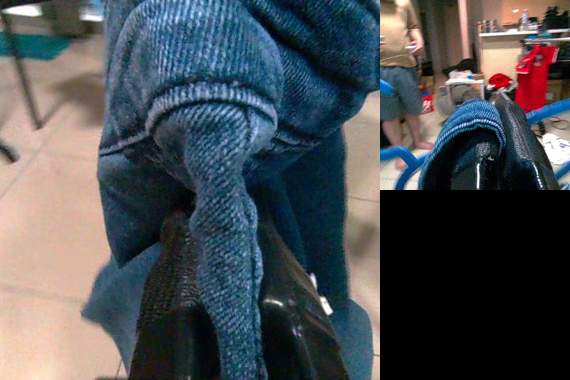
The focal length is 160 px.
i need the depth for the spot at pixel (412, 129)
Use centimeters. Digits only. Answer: 129.2
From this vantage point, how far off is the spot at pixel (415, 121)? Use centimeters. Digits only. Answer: 128.0
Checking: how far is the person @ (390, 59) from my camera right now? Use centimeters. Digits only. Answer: 104.9
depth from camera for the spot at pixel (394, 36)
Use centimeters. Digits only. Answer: 102.0
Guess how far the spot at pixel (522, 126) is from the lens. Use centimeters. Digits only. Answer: 6.6
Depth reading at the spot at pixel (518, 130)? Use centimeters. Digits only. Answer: 6.4
